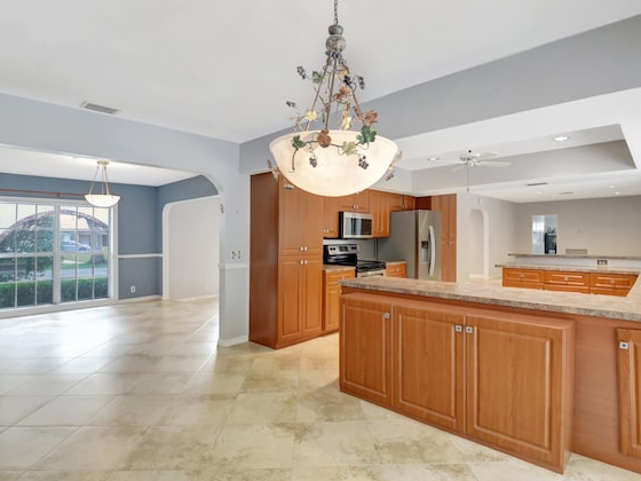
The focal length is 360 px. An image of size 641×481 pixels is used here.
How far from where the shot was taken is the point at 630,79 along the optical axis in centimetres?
186

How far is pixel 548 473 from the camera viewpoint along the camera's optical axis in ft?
6.49

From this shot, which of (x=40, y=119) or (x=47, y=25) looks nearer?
(x=47, y=25)

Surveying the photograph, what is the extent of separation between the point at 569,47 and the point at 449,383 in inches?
82.6

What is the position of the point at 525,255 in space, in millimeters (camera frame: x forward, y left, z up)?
(5484, -3117, -235)

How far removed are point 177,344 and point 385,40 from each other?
4000mm

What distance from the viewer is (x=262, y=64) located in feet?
7.65

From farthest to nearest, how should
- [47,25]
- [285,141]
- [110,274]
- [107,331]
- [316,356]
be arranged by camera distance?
1. [110,274]
2. [107,331]
3. [316,356]
4. [47,25]
5. [285,141]

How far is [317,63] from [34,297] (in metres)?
6.60

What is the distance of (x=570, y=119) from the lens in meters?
2.34

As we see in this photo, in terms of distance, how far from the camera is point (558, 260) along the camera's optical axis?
17.9 feet

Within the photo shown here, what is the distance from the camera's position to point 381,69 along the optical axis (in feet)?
7.81

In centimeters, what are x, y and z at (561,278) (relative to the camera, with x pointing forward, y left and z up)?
(485, -323, -51)

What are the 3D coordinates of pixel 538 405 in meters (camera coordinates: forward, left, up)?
(2.02, -1.22, -0.92)

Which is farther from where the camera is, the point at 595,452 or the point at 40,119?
the point at 40,119

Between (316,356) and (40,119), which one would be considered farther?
(316,356)

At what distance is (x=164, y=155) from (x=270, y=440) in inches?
112

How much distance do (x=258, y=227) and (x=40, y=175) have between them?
4.46 metres

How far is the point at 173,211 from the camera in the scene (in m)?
7.42

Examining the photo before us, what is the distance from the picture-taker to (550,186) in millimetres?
6348

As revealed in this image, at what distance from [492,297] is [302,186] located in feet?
4.87

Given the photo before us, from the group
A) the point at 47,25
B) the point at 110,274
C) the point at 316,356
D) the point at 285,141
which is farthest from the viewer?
the point at 110,274

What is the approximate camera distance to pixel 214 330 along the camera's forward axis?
5.09 meters
